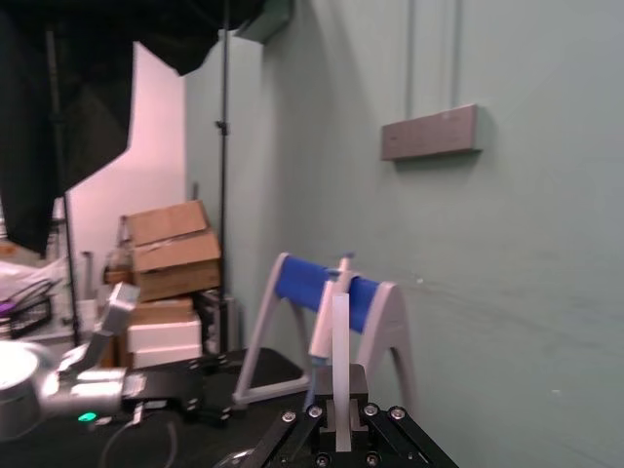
lens-to-surface at x=380, y=47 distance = 0.98 m.
larger camera distance the surface at x=242, y=244 or the surface at x=447, y=57 = The surface at x=242, y=244.
closest between the surface at x=156, y=293 and the surface at x=268, y=206 = The surface at x=268, y=206.
camera depth of the surface at x=318, y=233 = 1.25 m.
Euclidean the surface at x=318, y=233–the surface at x=156, y=293 = 1.02 m.
true distance the surface at x=447, y=57 to the surface at x=380, y=47 = 0.23 m.
estimated depth of the surface at x=321, y=21 = 1.20 m.
the surface at x=321, y=21 / the surface at x=268, y=206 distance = 0.68 m.
